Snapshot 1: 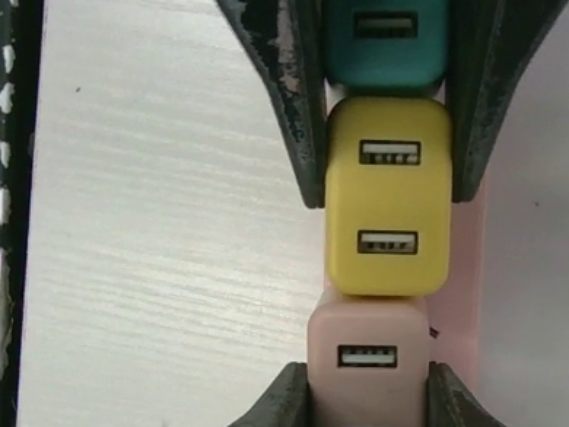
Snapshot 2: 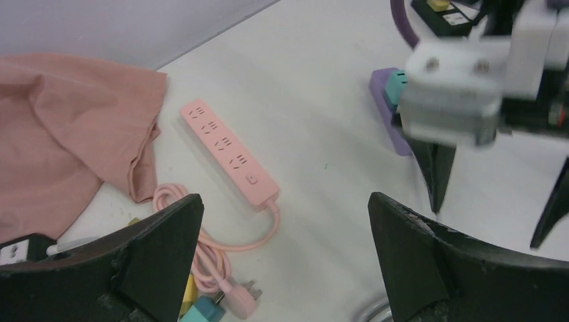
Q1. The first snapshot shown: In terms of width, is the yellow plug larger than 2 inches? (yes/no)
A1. no

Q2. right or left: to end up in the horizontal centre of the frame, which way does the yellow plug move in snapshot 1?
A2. left

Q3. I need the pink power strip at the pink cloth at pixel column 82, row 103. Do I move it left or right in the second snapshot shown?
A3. left

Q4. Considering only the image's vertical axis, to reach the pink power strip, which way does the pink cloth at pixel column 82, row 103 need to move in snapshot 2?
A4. down

